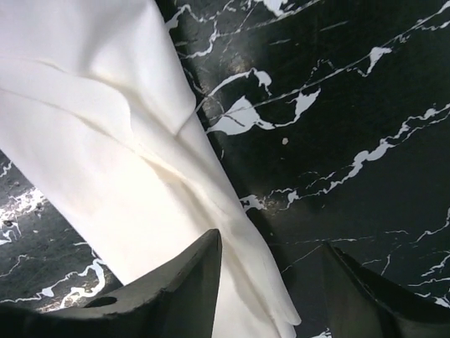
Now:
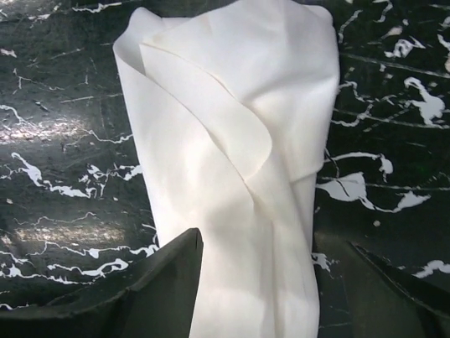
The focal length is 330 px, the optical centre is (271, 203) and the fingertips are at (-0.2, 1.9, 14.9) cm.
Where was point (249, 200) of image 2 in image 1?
[150, 169]
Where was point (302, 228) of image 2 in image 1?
[211, 178]
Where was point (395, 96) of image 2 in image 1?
[233, 0]
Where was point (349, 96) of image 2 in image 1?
[191, 22]
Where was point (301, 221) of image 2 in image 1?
[207, 171]
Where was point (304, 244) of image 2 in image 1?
[222, 193]
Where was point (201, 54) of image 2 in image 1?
[16, 44]
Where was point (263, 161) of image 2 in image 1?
[129, 123]
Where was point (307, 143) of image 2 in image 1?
[164, 88]
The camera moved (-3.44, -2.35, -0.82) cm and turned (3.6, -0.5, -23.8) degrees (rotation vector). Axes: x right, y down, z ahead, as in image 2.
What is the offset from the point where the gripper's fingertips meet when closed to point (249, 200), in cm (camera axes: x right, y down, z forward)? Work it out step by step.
Match in image 1: (150, 169)
Lens distortion: small
Without the rotation = (150, 169) rotated by (-3.6, 0.5, 23.8) degrees = (174, 145)
Shift in x = 174 − 249 = -75 px
Pixels from centre = 174 − 271 = -97 px
Depth = (focal length × move right − pixels from centre × move ahead) / shift = (330 × (-3.44) − (-97) × (-0.82)) / (-75) = (-1135.2 − 79.54) / (-75) = -1214.74 / (-75) = 16.2 cm
Right of the camera = (x − centre x) × depth / focal length = (249 − 271) × 16.2 / 330 = -1.1 cm
Down from the camera = (y − centre y) × depth / focal length = (200 − 203) × 16.2 / 330 = -0.1 cm
From the fingertips = (right, down, depth) − fingertips = (-1.1, -0.1, 16.2) − (-0.2, 1.9, 14.9) = (-0.9, -2.0, 1.3) cm
Between the fingers? no
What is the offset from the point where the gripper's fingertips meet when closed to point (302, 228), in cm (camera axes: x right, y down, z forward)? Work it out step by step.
Match in image 1: (211, 178)
Lens distortion: small
Without the rotation = (211, 178) rotated by (-3.6, 0.5, 23.8) degrees = (225, 177)
Shift in x = 225 − 302 = -77 px
Pixels from centre = 225 − 271 = -46 px
Depth = (focal length × move right − pixels from centre × move ahead) / shift = (330 × (-3.44) − (-46) × (-0.82)) / (-77) = (-1135.2 − 37.72) / (-77) = -1172.92 / (-77) = 15.2 cm
Right of the camera = (x − centre x) × depth / focal length = (302 − 271) × 15.2 / 330 = 1.4 cm
Down from the camera = (y − centre y) × depth / focal length = (228 − 203) × 15.2 / 330 = 1.2 cm
From the fingertips = (right, down, depth) − fingertips = (1.4, 1.2, 15.2) − (-0.2, 1.9, 14.9) = (1.6, -0.7, 0.3) cm
Between the fingers? maybe
